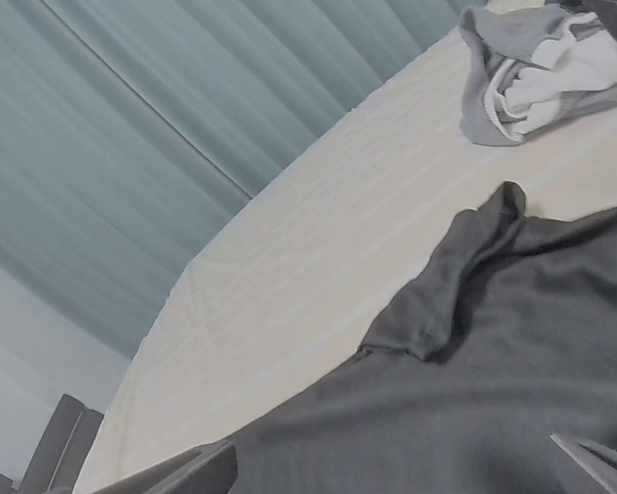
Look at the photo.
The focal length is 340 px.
Which lies at a shorter distance from the camera: point (109, 184) or point (337, 171)?
point (337, 171)
How long would a straight line from point (448, 439) to point (109, 184) be?
1917mm
Of point (349, 444) and point (448, 439), which is a longer way from the camera?
point (349, 444)
Let me know whether point (514, 477) is farther from the camera than 200mm.
no
camera to point (453, 352) distance pls
176mm
Tell me the distance from the camera to point (464, 317).
184mm
How far is point (464, 317) from point (337, 171)?
525mm
